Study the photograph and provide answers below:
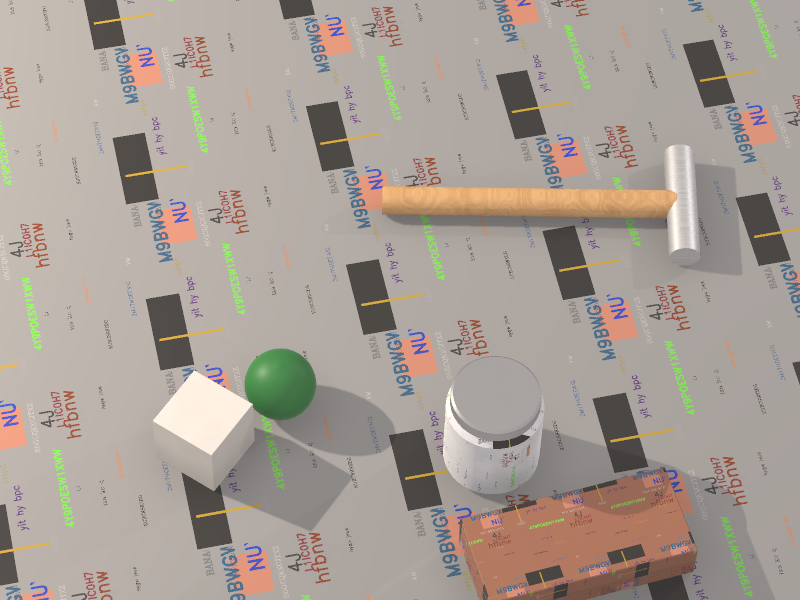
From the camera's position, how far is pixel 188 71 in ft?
8.735

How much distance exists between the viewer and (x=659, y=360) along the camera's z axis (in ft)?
8.209

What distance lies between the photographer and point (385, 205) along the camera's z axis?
2561 mm

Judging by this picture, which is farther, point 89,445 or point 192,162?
point 192,162

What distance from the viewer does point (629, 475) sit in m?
2.440

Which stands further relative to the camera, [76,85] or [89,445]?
[76,85]

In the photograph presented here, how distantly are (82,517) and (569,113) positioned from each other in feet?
1.913

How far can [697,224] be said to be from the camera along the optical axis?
2.556 metres

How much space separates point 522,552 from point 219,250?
0.404m

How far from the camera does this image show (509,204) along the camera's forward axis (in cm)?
256.1

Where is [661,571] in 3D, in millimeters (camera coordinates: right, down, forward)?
(209, 217, 2373)

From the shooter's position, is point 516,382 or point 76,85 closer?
point 516,382

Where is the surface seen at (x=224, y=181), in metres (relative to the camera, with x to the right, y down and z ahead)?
(-0.154, -0.104, 2.596)

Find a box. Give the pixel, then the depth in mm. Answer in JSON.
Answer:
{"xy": [580, 542], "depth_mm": 2362}

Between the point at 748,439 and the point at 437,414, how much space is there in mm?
259

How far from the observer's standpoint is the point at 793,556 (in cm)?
240.1

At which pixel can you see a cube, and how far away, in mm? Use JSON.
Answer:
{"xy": [204, 430], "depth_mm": 2389}

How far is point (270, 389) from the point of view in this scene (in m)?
2.419

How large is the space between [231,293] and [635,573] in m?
0.434
